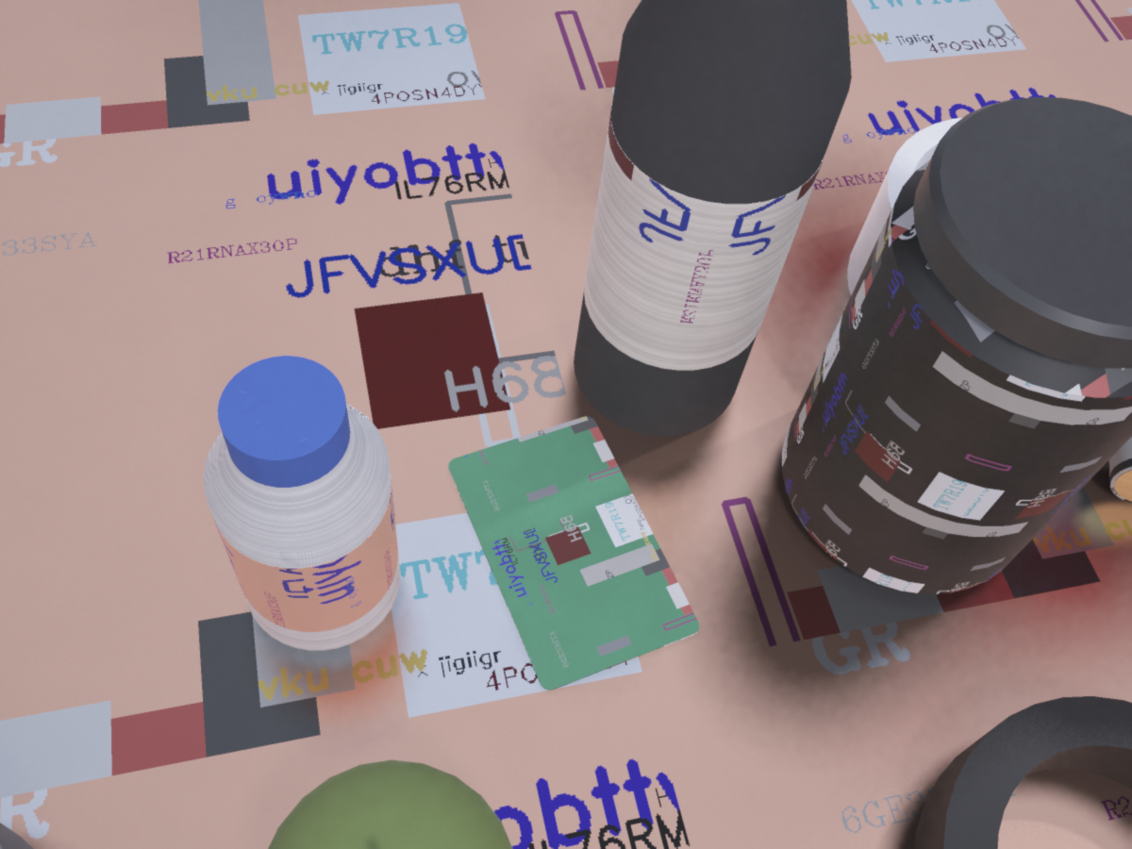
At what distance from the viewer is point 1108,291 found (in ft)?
0.826

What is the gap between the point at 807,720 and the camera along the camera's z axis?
33.6 cm

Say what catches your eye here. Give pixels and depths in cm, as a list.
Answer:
- jar (976, 352): 26.4 cm
- card (571, 552): 35.9 cm

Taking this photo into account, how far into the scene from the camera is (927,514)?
1.040 ft

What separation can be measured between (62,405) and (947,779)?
0.303 metres

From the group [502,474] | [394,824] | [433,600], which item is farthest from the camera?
[502,474]

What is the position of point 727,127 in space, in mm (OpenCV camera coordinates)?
(39, -72, 269)

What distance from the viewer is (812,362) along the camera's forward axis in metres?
0.410

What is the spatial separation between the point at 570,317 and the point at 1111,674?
0.217 metres

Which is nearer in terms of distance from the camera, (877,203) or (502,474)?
(502,474)

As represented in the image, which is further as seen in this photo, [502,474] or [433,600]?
[502,474]

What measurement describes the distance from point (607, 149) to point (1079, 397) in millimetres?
139

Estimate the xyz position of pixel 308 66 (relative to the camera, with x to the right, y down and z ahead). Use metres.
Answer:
(-0.109, -0.152, 0.472)

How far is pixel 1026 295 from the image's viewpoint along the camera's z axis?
0.819ft

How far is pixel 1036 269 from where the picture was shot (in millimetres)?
254

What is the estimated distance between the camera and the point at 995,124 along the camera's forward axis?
279 mm

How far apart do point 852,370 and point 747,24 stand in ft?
0.336

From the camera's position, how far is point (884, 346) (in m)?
0.291
